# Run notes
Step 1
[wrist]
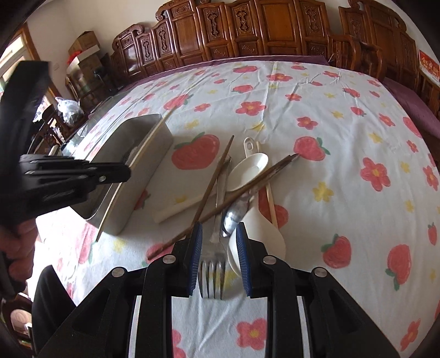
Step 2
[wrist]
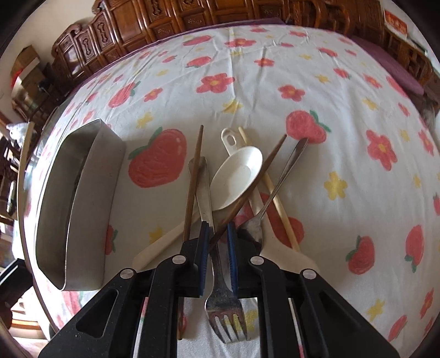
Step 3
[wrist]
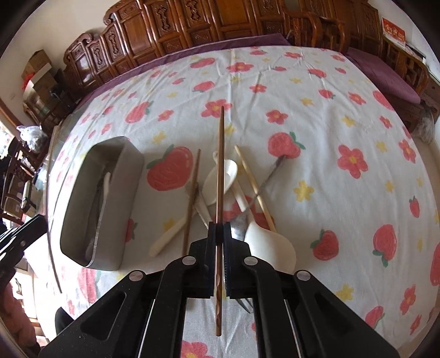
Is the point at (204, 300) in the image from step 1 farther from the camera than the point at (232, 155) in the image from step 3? No
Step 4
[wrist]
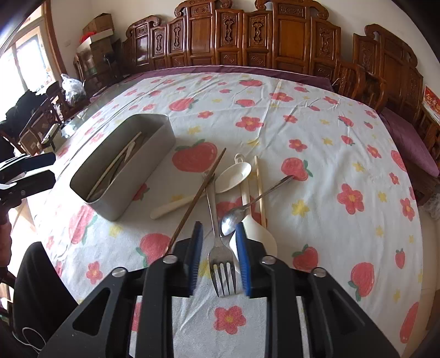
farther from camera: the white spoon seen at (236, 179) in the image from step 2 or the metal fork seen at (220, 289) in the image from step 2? The white spoon
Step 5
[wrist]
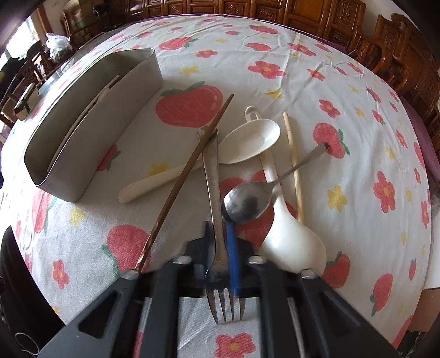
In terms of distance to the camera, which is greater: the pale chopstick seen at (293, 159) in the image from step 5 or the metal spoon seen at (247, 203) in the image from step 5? The pale chopstick
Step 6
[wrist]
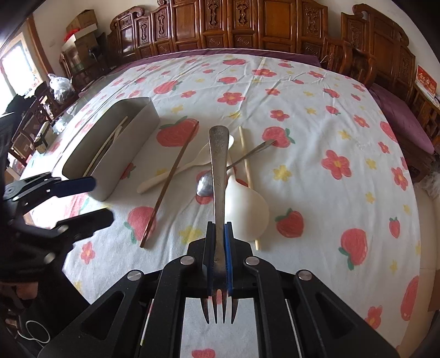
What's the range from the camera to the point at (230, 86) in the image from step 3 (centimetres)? 31.3 cm
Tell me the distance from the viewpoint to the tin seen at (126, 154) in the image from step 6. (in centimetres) 24.9 cm
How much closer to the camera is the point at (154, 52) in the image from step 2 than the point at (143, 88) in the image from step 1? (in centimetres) 27.1 cm
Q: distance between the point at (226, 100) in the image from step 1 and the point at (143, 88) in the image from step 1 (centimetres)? 53.1 cm
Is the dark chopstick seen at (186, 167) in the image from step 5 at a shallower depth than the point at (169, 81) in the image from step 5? Yes
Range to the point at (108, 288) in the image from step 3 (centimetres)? 18.1 cm
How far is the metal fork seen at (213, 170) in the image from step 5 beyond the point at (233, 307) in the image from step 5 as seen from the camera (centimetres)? 3.7 cm
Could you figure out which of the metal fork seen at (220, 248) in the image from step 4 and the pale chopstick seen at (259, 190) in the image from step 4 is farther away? The pale chopstick
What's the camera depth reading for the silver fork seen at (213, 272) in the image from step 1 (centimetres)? 14.4 cm
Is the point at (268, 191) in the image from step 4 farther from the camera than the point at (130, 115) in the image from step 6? No
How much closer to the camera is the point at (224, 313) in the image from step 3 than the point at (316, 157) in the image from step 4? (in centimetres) 11.8 cm
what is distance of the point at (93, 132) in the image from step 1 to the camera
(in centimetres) 50.2 cm
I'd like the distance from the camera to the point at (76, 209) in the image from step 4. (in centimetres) 24.4 cm
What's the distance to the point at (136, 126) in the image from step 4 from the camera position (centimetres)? 33.1 cm
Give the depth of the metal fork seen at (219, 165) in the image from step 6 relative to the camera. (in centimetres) 14.2 cm
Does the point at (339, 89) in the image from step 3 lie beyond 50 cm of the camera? No
